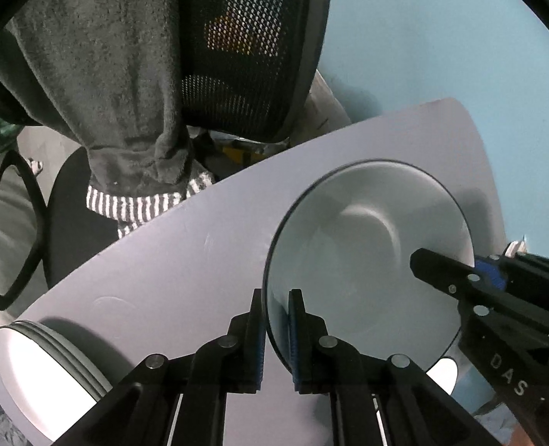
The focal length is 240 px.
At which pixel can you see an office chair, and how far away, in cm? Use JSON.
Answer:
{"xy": [246, 51], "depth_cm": 16.6}

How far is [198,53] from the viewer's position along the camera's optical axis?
0.175m

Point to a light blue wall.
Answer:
(451, 44)

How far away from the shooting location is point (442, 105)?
199 millimetres

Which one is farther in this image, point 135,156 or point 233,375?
point 135,156

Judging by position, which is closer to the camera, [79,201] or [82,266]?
[82,266]

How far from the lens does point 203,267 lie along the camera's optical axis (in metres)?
0.148

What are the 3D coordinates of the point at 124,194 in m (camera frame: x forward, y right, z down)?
(0.315, -0.234, -0.047)

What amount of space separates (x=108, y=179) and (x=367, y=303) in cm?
39.0

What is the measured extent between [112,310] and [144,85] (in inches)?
8.58

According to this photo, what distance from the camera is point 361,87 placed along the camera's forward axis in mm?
398

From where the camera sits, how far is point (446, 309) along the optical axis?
0.105 metres

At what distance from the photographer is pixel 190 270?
0.479 feet

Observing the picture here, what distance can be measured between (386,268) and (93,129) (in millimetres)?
382

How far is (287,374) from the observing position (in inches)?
6.04

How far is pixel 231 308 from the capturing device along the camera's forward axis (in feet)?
0.490

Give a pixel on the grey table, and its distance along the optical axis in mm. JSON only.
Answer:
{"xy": [184, 252], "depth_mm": 146}

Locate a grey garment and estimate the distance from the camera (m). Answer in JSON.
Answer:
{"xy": [103, 71], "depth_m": 0.158}

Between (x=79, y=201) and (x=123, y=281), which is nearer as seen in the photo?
(x=123, y=281)

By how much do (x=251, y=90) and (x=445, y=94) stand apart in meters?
0.278

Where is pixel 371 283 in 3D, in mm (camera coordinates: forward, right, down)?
(132, 59, 36)
